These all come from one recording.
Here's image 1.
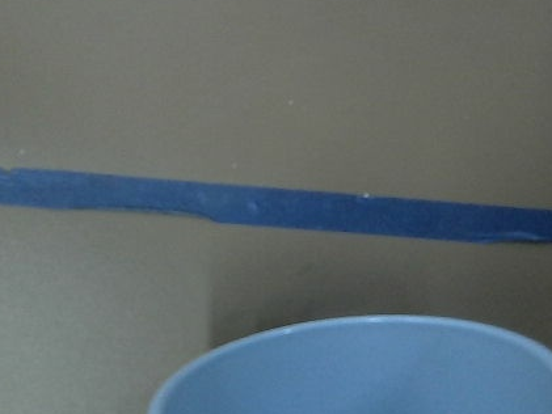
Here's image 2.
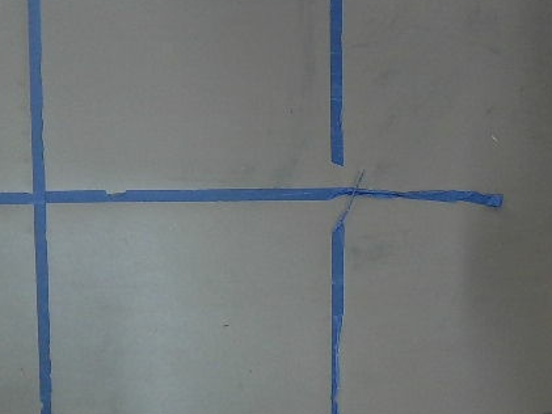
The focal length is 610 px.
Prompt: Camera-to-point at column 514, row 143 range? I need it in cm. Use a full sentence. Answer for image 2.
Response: Measured from the camera, the point at column 514, row 143 is 49.1 centimetres away.

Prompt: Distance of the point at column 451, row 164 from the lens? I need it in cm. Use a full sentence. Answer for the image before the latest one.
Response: From where the picture was taken, the point at column 451, row 164 is about 15.6 centimetres away.

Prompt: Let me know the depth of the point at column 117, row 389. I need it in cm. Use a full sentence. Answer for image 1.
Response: Seen from the camera, the point at column 117, row 389 lies at a depth of 16.0 centimetres.

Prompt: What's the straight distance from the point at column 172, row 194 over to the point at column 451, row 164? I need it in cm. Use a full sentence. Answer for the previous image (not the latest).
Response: The straight-line distance between the point at column 172, row 194 and the point at column 451, row 164 is 7.3 centimetres.

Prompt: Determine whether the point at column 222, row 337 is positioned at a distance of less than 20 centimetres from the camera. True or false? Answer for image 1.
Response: true

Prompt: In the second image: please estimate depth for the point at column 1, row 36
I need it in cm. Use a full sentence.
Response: From where the picture was taken, the point at column 1, row 36 is about 50.1 centimetres away.

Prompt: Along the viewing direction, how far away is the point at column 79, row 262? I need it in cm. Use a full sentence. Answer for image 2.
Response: The z-distance from the camera to the point at column 79, row 262 is 51.1 centimetres.

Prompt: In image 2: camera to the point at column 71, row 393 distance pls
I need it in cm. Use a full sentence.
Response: Relative to the camera, the point at column 71, row 393 sits at a depth of 51.8 centimetres.

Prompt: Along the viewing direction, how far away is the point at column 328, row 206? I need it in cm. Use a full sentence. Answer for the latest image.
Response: The scene depth at the point at column 328, row 206 is 50.0 centimetres.

